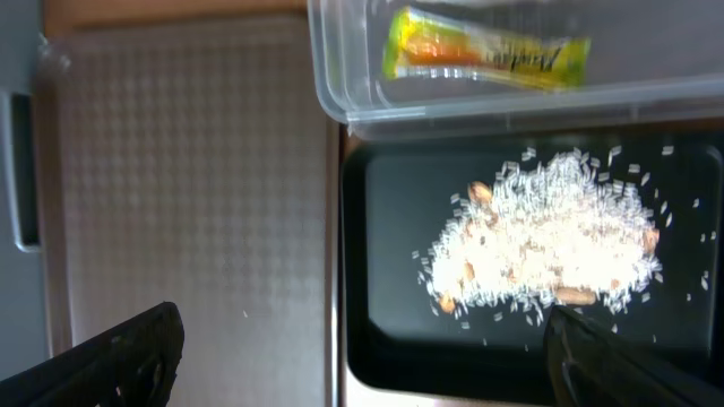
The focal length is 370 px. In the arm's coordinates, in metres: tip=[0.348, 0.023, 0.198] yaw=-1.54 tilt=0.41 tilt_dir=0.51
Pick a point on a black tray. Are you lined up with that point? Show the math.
Black tray: at (413, 352)
Spot straight below the gripper: (409, 228)
Error right in the picture ≈ 0.005 m
Error up in the picture ≈ -0.105 m
Picture right, in the arm's axes = (cos(yaw), sin(yaw)) = (cos(-1.54), sin(-1.54)) = (0.031, -1.000)
Picture up, in the arm's axes = (-sin(yaw), cos(yaw)) = (1.000, 0.031)
Move = error right · picture right + error up · picture up = 0.005 · (0.031, -1.000) + (-0.105) · (1.000, 0.031) = (-0.105, -0.008) m
New position = tip + move = (0.348, 0.023) + (-0.105, -0.008) = (0.243, 0.015) m
Length of the move = √((-0.105)² + (-0.008)²) = 0.105 m
Lined up (within 0.02 m)? 0.105 ≥ 0.02, so no
